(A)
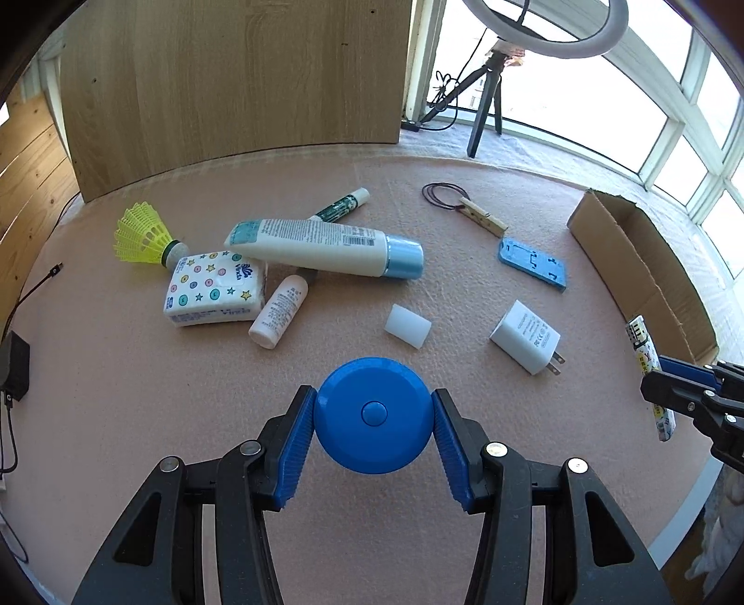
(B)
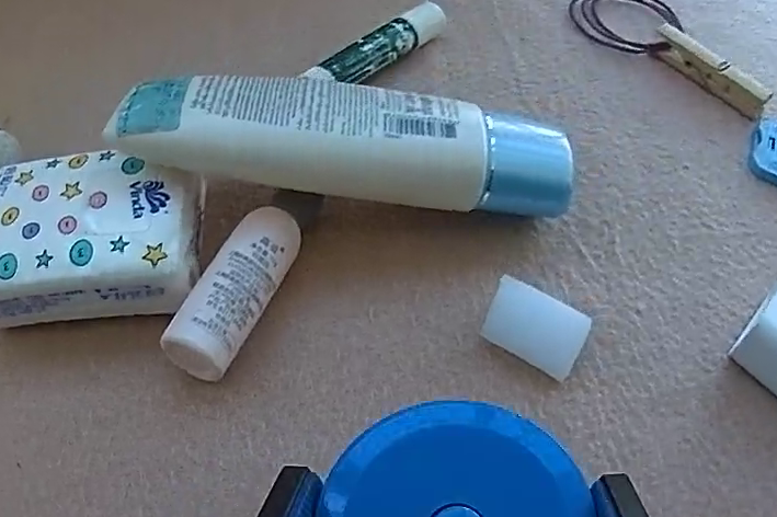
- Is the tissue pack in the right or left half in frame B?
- left
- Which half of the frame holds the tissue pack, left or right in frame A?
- left
